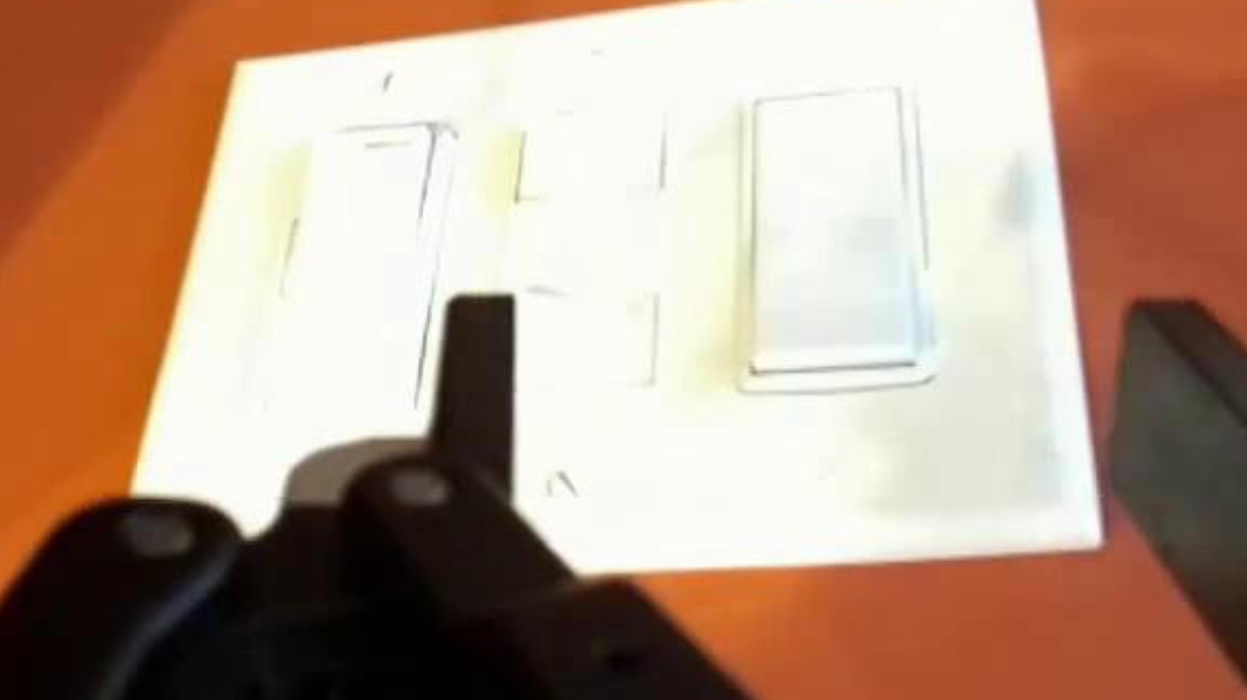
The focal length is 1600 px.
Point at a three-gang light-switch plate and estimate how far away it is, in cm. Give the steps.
Pixel: (698, 278)
Edges: (162, 368), (1066, 252)
Apparent span = √((1066 − 162)² + (368 − 252)²) = 911 px
Real span ≈ 16.4 cm
Distance = focal length × real span ÷ apparent span = 1600 × 16.4 ÷ 911 = 28.8 cm
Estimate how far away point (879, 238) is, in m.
0.276
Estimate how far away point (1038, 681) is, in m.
0.232
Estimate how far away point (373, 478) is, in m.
0.123
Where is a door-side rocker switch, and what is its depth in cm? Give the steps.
Pixel: (836, 234)
Edges: (746, 238), (923, 238)
Apparent span = 923 − 746 = 177 px
Real span ≈ 3.0 cm
Distance = focal length × real span ÷ apparent span = 1600 × 3.0 ÷ 177 = 27.1 cm
